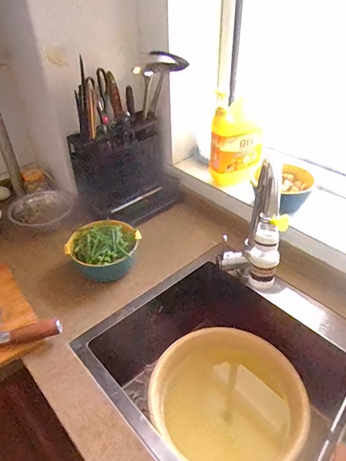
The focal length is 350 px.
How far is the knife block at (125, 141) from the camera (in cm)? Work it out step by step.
Edge pixels: (153, 63), (153, 216)
Actual span ≈ 40.9 cm
Span in the image = 216 − 63 = 153 px
Depth = focal length × actual span ÷ span in the image = 350 × 40.9 ÷ 153 = 93.6 cm
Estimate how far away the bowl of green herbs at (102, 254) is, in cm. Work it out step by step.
Edge pixels: (63, 247), (138, 247)
Actual span ≈ 17.2 cm
Span in the image = 138 − 63 = 75 px
Depth = focal length × actual span ÷ span in the image = 350 × 17.2 ÷ 75 = 80.3 cm
